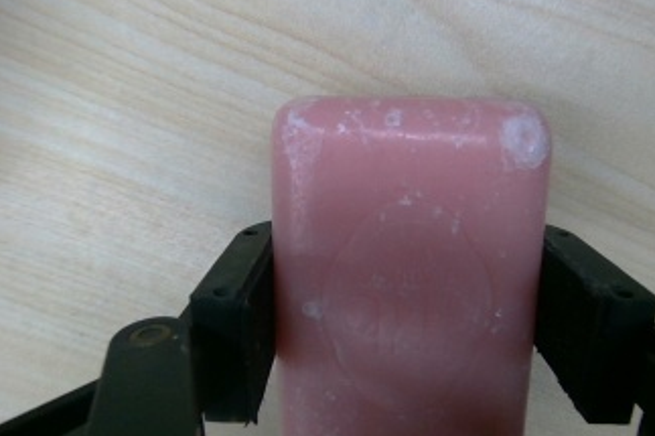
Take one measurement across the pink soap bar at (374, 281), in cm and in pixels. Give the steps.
True size: about 4.8 cm
Edges: (276, 281), (536, 281)
Size in pixels = 536 - 276 = 260 px
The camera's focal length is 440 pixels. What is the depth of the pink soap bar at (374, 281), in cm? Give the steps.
Distance = focal length * true size / size in pixels = 440 * 4.8 / 260 = 8.1 cm
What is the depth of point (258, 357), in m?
0.08
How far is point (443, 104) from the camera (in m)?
0.08
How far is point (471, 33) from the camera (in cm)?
10.7
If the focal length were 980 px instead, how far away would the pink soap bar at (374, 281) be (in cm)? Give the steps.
Distance = focal length * true size / size in pixels = 980 * 4.8 / 260 = 18.1 cm
